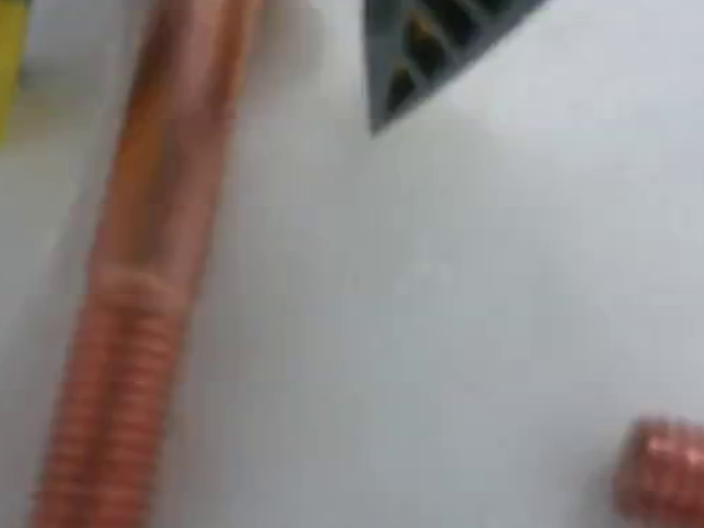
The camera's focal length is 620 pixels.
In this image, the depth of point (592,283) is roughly 13.1 cm.
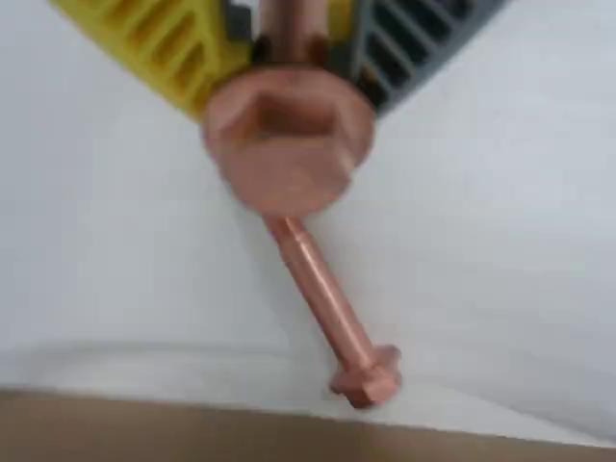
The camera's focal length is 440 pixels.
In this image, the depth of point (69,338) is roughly 20.3 cm.
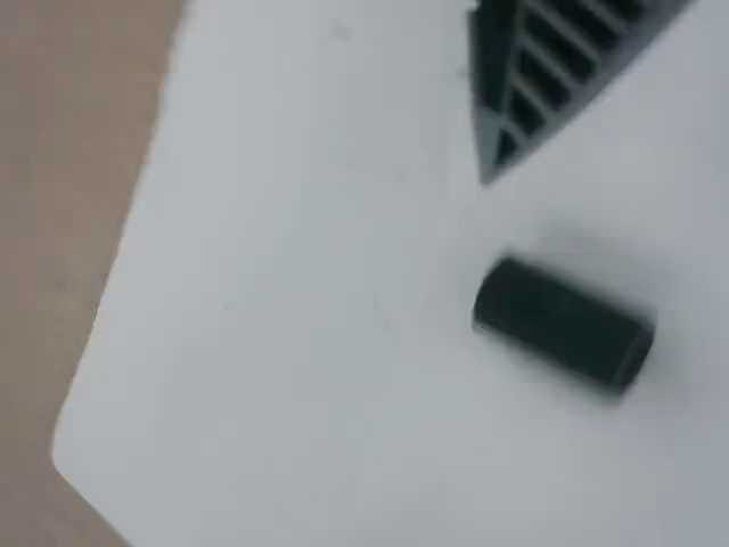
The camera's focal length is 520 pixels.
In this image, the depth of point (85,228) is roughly 20.7 cm.
